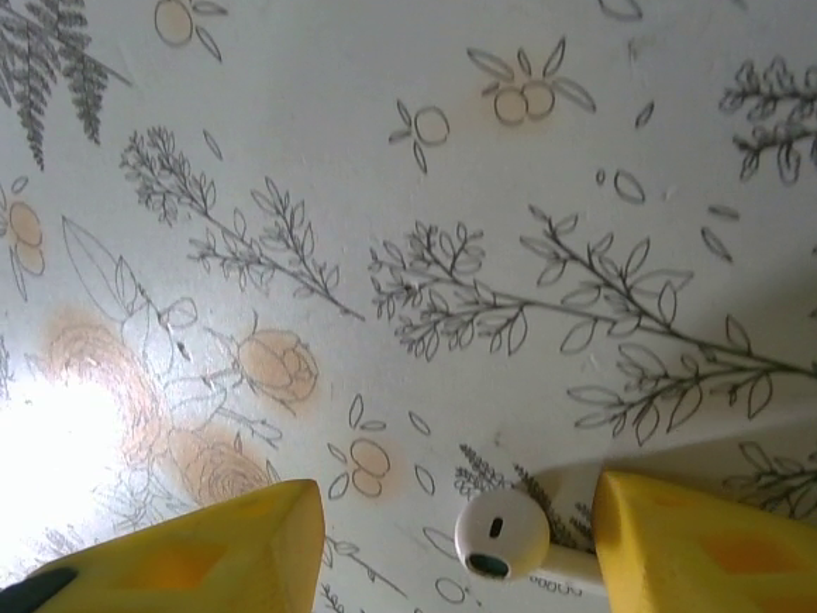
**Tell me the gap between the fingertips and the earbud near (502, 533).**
That's about 0.008 metres.

